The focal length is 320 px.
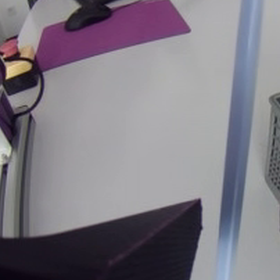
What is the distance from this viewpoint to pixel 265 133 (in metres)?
0.39

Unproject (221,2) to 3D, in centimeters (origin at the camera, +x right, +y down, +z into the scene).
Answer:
(19.1, -35.4, 73.5)

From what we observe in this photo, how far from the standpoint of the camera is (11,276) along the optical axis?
5.1cm

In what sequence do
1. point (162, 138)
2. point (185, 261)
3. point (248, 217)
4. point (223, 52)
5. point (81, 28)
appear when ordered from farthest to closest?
point (81, 28)
point (223, 52)
point (162, 138)
point (248, 217)
point (185, 261)

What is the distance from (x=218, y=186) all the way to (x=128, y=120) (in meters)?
0.18

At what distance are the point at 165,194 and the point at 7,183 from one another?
7.84 inches

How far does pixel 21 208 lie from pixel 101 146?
0.469 feet

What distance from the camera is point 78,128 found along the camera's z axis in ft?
1.57

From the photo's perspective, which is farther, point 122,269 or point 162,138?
point 162,138

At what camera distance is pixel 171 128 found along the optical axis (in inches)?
17.15

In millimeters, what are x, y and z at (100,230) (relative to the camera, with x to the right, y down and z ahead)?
(-10, 22, 74)

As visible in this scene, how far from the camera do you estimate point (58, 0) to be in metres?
0.97

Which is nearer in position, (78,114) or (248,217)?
(248,217)

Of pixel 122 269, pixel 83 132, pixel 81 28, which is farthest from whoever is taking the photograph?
pixel 81 28

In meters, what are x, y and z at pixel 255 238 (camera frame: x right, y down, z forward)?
(0.113, 0.103, 0.295)

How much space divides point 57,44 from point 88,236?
701 millimetres

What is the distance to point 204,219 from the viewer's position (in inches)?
12.89

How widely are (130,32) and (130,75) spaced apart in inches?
6.64

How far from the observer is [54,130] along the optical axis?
0.49m

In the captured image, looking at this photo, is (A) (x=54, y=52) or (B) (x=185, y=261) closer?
(B) (x=185, y=261)

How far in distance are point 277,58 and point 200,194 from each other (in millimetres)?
315

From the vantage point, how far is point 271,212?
312 millimetres

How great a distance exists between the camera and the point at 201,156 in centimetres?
39.0
